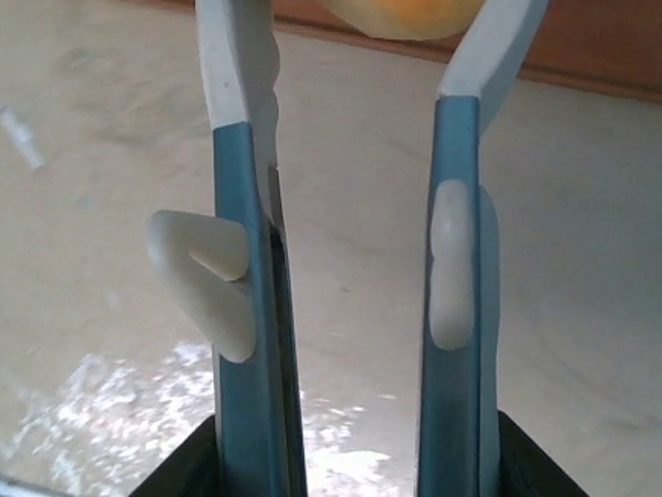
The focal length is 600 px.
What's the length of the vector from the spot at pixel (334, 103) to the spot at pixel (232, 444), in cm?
19.0
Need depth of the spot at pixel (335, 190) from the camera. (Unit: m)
0.247
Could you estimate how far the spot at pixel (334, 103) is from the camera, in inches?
9.8
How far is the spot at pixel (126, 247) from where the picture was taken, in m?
0.261
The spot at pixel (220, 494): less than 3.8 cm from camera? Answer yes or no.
no
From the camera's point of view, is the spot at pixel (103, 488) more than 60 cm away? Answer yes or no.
no
